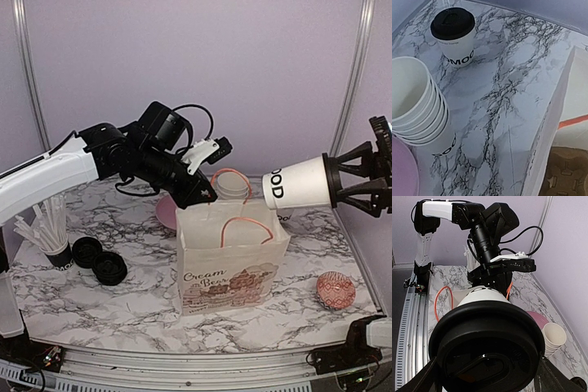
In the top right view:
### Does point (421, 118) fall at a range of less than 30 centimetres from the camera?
Yes

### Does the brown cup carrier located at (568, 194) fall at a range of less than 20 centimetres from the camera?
No

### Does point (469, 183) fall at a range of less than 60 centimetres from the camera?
Yes

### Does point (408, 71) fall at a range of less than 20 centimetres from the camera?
No

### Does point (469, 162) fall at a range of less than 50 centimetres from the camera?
Yes

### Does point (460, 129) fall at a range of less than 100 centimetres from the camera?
Yes

